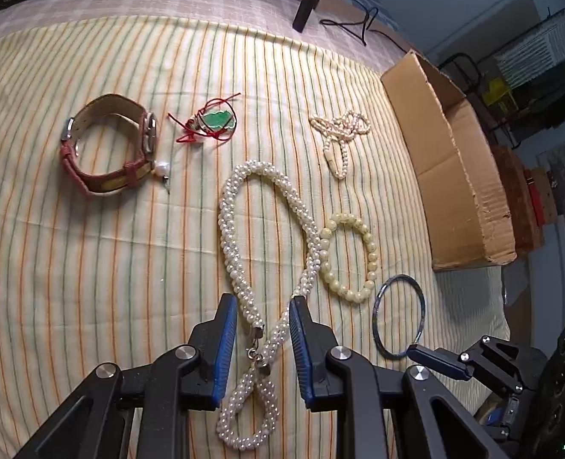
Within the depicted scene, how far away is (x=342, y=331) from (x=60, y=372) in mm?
172

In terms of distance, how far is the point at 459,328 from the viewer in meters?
0.242

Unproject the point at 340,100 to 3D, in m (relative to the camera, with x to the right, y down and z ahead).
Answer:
(0.057, -0.123, 0.227)

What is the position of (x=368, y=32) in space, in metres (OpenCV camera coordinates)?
(0.160, -0.346, 0.351)

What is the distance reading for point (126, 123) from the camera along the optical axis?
13.0 centimetres

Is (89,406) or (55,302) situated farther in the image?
(55,302)

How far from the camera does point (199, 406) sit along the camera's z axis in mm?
57

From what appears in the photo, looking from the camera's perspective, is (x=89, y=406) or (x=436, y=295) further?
(x=436, y=295)

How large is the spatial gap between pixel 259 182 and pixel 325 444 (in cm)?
18.7

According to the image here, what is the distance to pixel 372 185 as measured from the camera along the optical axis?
0.213 metres

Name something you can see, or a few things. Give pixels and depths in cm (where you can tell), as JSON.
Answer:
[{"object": "striped cloth", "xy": [45, 265], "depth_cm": 9.1}, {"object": "pearl earring", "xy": [162, 168], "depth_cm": 13.2}, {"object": "red-strapped watch", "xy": [109, 146], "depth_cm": 12.2}, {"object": "thick pearl necklace", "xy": [231, 240]}]

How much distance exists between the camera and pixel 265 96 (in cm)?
18.3

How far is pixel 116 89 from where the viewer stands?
130 mm

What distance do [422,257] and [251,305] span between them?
17.6cm

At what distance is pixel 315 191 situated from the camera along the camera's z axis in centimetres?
18.1

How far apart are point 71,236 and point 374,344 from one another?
208mm

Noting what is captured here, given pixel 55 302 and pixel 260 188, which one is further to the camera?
pixel 260 188

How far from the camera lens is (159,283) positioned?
12.0 cm
